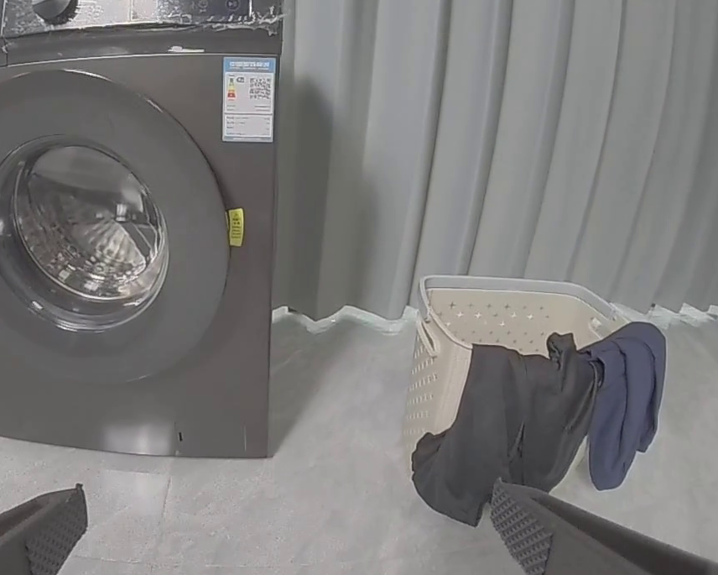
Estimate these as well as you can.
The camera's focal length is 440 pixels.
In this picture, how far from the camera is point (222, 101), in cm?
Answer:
around 51.6 centimeters
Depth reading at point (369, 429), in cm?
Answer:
around 94.5 centimeters
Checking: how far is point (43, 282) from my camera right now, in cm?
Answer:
around 61.9 centimeters
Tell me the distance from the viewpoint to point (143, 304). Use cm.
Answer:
around 59.5 centimeters
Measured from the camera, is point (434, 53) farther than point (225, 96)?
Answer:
yes
